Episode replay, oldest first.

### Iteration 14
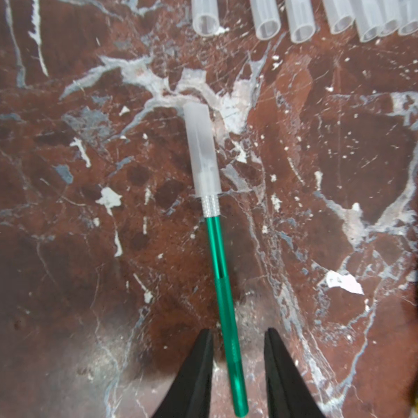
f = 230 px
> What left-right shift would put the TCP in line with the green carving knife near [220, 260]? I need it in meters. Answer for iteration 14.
left: 0.009 m
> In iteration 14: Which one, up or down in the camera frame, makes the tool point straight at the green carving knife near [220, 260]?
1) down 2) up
2)

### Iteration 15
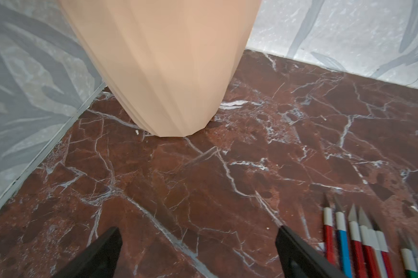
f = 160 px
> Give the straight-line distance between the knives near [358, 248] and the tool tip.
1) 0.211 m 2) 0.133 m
1)
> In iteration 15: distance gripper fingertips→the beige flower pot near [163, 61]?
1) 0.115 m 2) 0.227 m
1)
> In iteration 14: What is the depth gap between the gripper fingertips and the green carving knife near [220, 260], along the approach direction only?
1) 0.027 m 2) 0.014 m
1)
